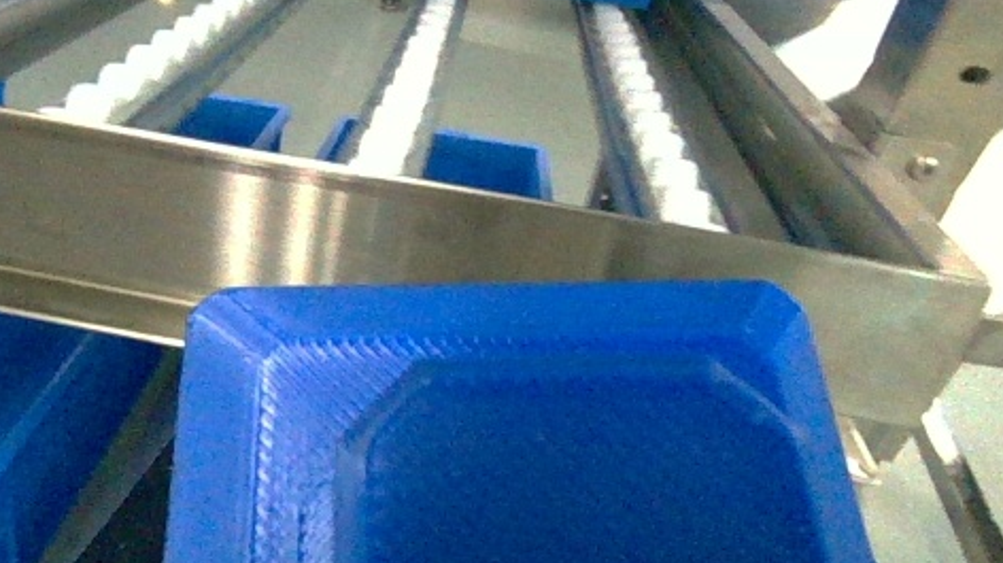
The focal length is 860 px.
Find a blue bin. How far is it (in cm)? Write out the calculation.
Location: (496, 440)
Edges: (173, 497), (853, 497)
Size in pixels = 853 - 173 = 680 px
Real size ~ 5.2 cm
Depth = focal length * real size / size in pixels = 860 * 5.2 / 680 = 6.6 cm
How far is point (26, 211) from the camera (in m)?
0.351
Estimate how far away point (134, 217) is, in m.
0.344
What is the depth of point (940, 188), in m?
0.425
